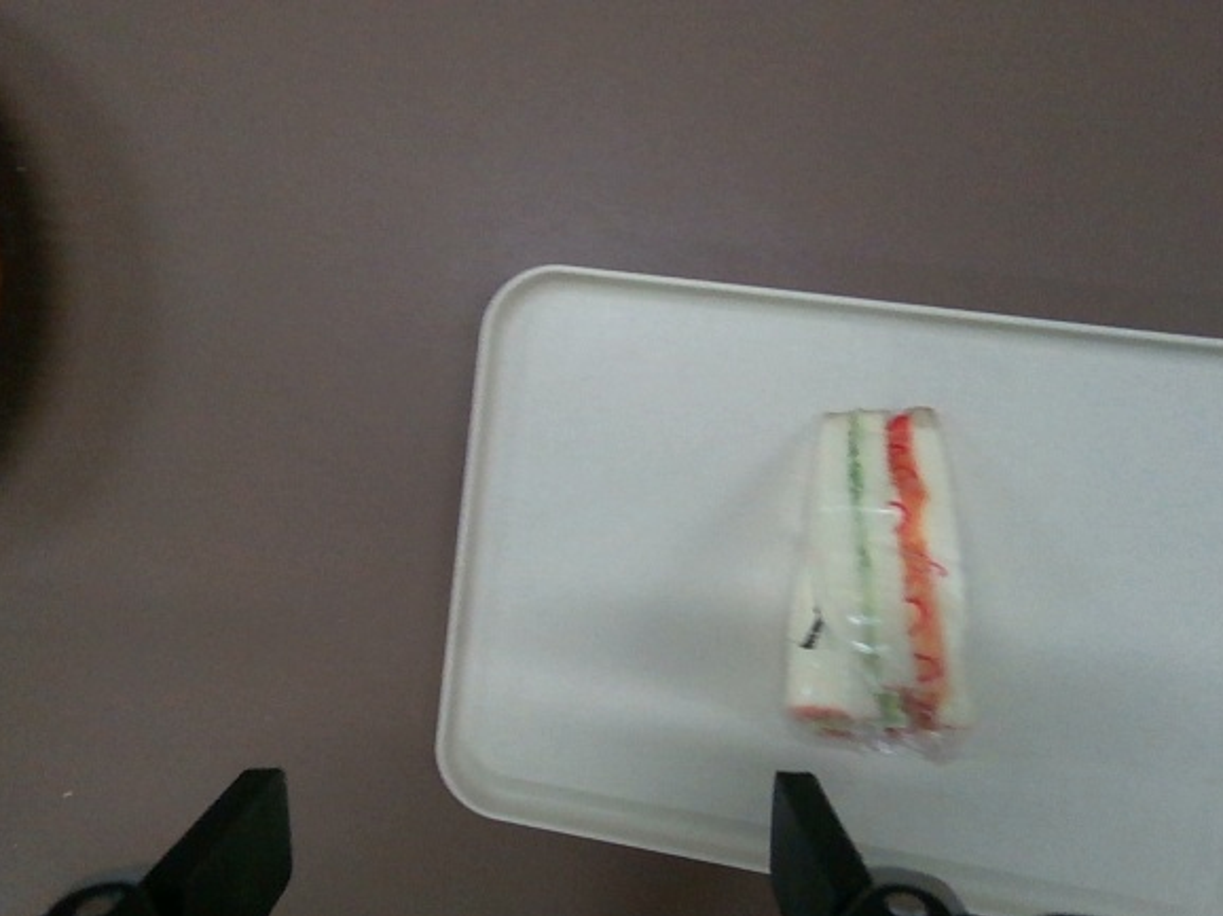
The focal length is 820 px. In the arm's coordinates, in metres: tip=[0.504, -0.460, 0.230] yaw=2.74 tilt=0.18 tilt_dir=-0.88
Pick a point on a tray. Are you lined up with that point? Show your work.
Tray: at (646, 407)
Spot straight below the gripper: (644, 589)
Gap right in the image ≈ 0.001 m
Gap up in the image ≈ 0.084 m
Image right, in the arm's axes = (cos(yaw), sin(yaw)) = (cos(2.74), sin(2.74)) = (-0.920, 0.391)
Image up, in the arm's axes = (-sin(yaw), cos(yaw)) = (-0.391, -0.920)
Move = gap right × image right + gap up × image up = 0.001 × (-0.920, 0.391) + 0.084 × (-0.391, -0.920) = (-0.034, -0.077) m
Goal = tip + move = (0.504, -0.460) + (-0.034, -0.077) = (0.470, -0.537) m
Distance to move = √((-0.034)² + (-0.077)²) = 0.084 m
Lined up (within 0.02 m)? 0.084 ≥ 0.02, so no
